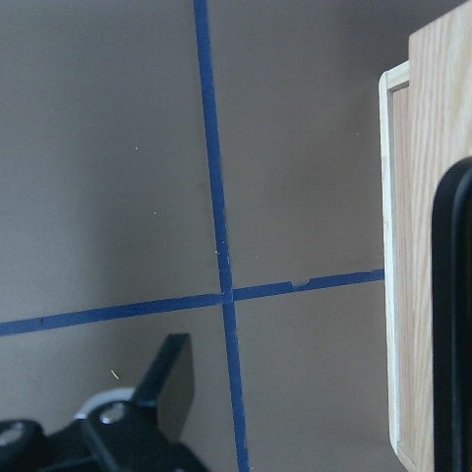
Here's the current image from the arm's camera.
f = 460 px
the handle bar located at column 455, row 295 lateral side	right
